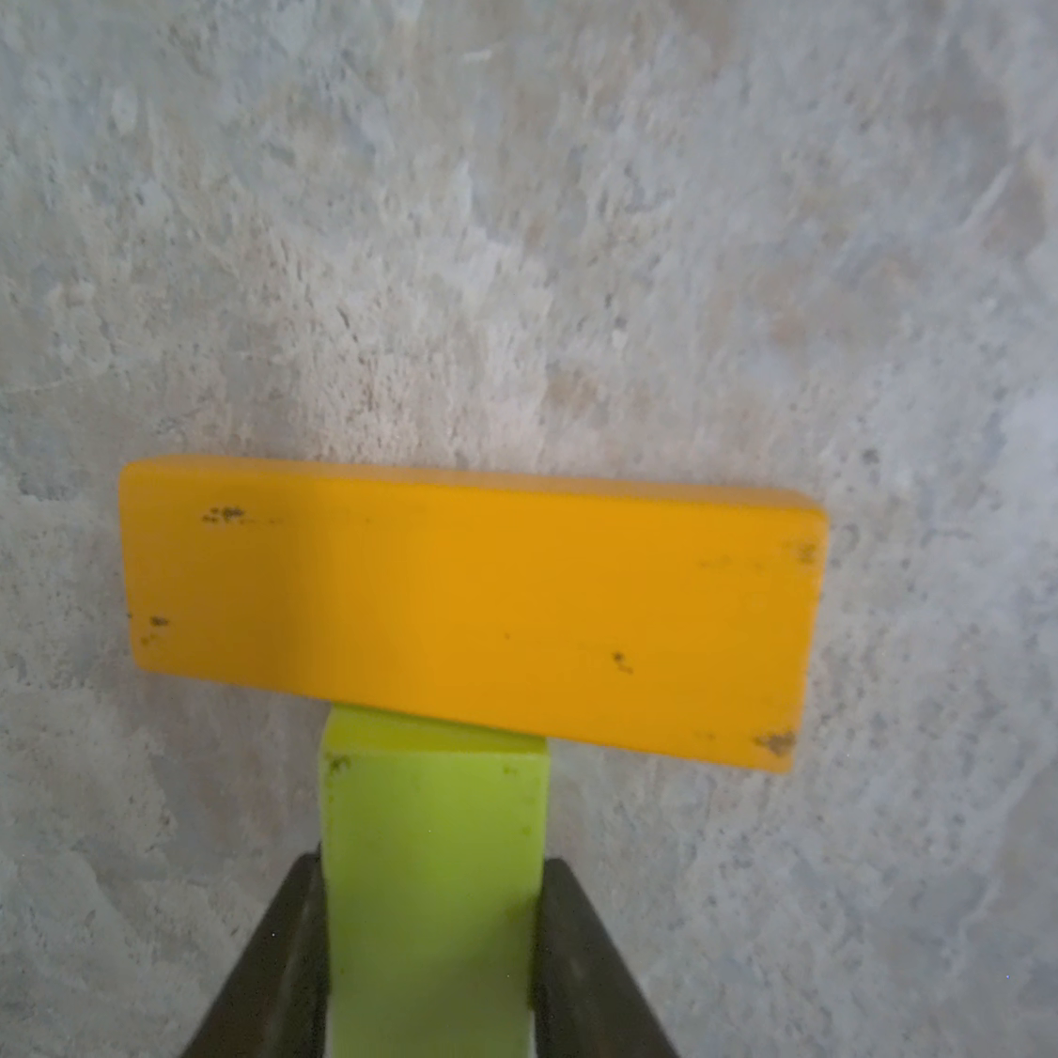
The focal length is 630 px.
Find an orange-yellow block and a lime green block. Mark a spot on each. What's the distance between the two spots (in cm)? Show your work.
Orange-yellow block: at (588, 609), depth ≈ 7.5 cm
Lime green block: at (431, 789), depth ≈ 7.7 cm
Gap in the image plane ≈ 2.8 cm
Depth gap = 7.7 − 7.5 = 0.2 cm
Straight-line distance = √(gap in the image plane² + depth gap²) = √(2.8² + 0.2²) = 2.8 cm
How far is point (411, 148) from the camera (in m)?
0.082
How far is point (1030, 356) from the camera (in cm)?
7.0
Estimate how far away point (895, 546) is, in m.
0.077
